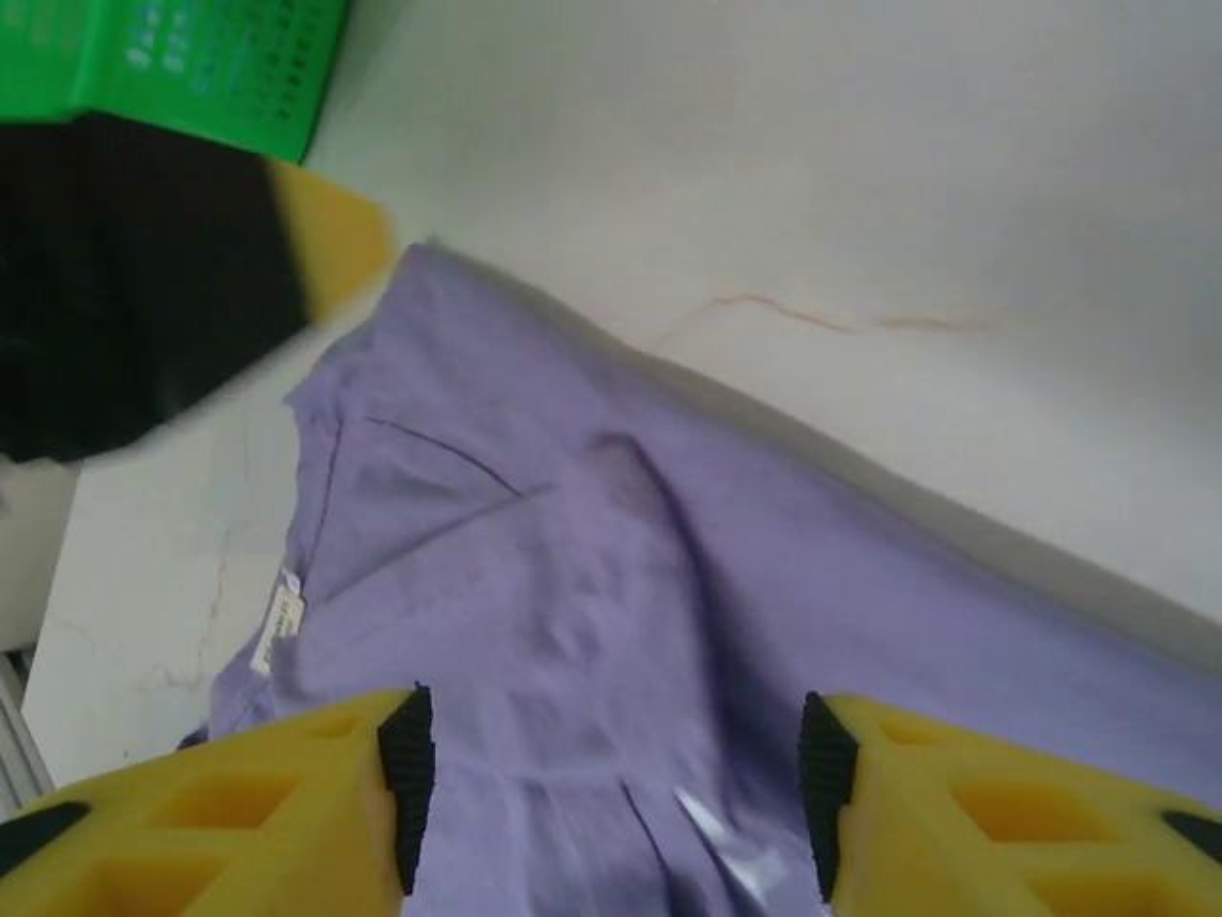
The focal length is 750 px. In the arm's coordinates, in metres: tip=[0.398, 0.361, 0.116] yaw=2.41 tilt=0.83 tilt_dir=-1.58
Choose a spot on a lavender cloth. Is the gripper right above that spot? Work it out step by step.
Lavender cloth: at (617, 583)
Spot straight below the gripper: (867, 646)
Offset right in the image: about -0.072 m
Offset up in the image: about 0.012 m
Image right, in the arm's axes = (cos(yaw), sin(yaw)) = (cos(2.41), sin(2.41)) = (-0.744, 0.668)
Image up, in the arm's axes = (-sin(yaw), cos(yaw)) = (-0.668, -0.744)
Move = offset right * image right + offset up * image up = -0.072 * (-0.744, 0.668) + 0.012 * (-0.668, -0.744) = (0.046, -0.057) m
New position = tip + move = (0.398, 0.361) + (0.046, -0.057) = (0.444, 0.304) m
Distance to move = sqrt(0.046^2 + (-0.057)^2) = 0.073 m
Lined up (within 0.02 m)? 0.073 >= 0.02, so no
